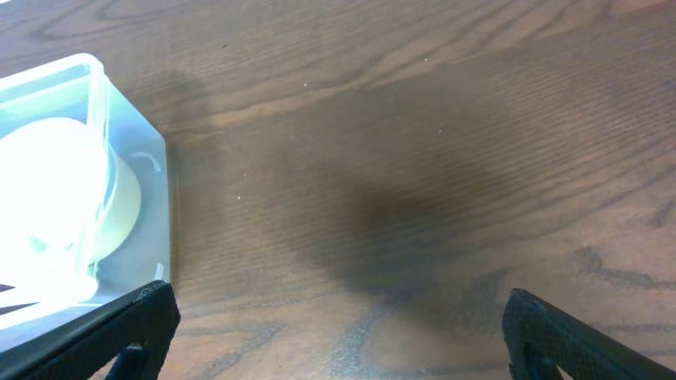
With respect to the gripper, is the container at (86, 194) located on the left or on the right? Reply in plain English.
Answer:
Left, no doubt.
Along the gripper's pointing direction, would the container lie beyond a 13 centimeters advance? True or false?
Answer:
false
